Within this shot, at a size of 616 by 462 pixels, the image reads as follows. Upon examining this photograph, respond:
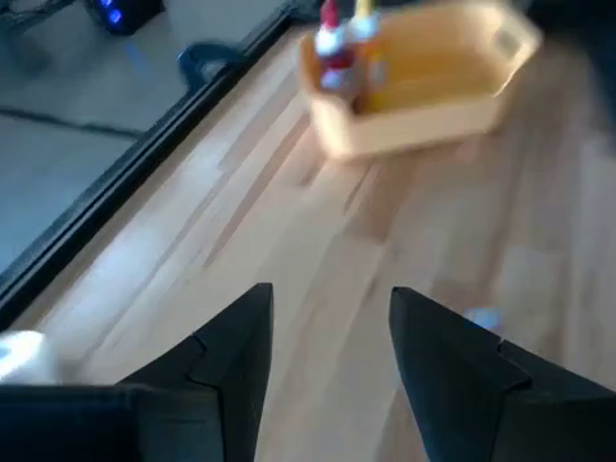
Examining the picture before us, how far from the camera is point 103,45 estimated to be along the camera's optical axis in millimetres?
3039

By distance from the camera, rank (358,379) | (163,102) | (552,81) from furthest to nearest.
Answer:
(163,102) > (552,81) > (358,379)

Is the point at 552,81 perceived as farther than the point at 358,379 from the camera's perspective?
Yes

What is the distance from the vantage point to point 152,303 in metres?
0.341

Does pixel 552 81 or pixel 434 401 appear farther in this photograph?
pixel 552 81

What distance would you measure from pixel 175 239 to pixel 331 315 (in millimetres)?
171

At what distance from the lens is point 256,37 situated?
1.995ft

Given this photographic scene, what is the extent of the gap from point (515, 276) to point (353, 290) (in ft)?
0.384

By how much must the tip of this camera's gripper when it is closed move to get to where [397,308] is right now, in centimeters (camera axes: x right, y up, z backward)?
(1.3, 0.1, 1.0)

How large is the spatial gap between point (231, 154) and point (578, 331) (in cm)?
35.5

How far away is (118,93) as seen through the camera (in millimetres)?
2501

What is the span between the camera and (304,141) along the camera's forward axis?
0.451m

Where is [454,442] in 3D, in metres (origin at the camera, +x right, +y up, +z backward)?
(0.026, -0.037, -0.072)

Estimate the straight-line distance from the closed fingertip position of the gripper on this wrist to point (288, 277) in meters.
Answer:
0.228

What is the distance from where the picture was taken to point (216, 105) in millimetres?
535

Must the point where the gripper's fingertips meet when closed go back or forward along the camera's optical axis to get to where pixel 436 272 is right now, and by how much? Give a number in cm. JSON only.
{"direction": "forward", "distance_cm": 20.6}

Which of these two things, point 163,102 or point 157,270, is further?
point 163,102

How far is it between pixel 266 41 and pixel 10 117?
8.768 feet

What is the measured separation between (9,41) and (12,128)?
81.5 cm

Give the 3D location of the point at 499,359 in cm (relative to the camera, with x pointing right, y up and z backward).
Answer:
(3.1, -2.1, -6.7)

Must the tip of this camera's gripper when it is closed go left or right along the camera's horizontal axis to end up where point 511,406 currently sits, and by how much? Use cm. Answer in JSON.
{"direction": "right", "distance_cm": 1.9}

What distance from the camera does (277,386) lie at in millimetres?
276

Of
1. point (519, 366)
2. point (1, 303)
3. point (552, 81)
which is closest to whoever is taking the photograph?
point (519, 366)

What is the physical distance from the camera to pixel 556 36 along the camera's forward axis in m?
0.505

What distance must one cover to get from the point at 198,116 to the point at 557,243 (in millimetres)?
409

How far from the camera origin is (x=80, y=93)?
2589mm

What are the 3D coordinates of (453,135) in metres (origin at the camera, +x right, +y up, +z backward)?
(0.138, 0.091, -0.398)
